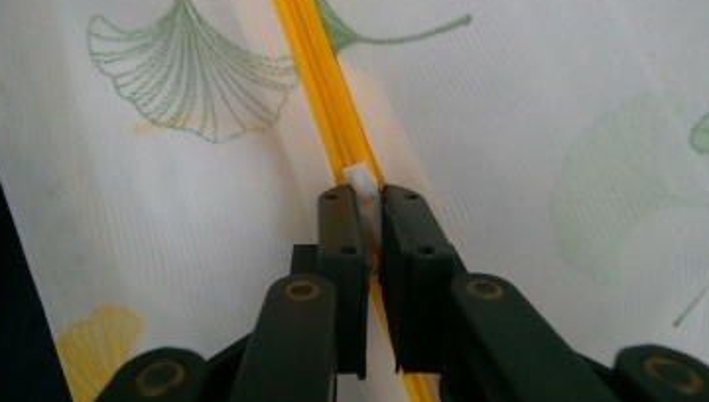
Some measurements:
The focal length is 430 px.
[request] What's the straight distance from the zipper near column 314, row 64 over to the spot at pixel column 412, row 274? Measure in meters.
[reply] That's roughly 0.055 meters.
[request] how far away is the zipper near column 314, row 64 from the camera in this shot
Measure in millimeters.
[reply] The depth is 100 millimeters.
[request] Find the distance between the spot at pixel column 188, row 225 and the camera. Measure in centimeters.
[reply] Its depth is about 9.5 centimeters.
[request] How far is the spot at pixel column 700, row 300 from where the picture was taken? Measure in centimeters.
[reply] I'd estimate 11.4 centimeters.
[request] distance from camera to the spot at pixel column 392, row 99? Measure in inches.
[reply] I'd estimate 4.4 inches.
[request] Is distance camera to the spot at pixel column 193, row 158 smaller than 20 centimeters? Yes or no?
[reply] yes
